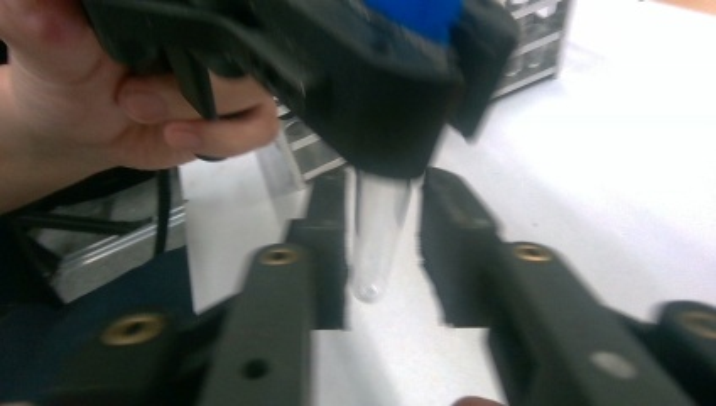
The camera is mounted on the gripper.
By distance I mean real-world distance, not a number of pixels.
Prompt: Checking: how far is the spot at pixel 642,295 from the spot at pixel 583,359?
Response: 18.0 cm

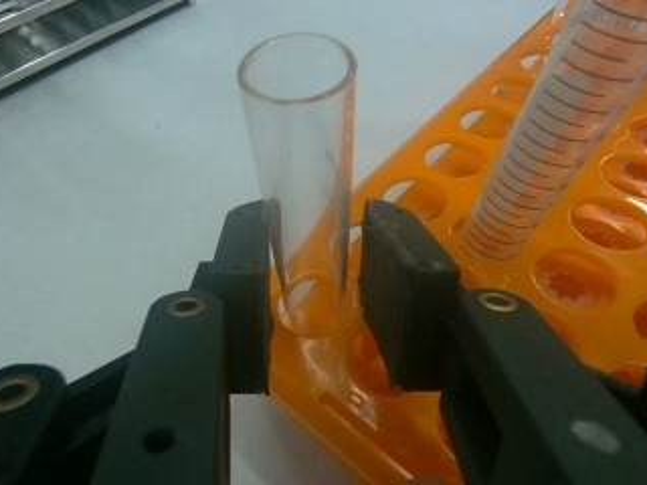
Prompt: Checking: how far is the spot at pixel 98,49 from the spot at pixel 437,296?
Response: 33.4 cm

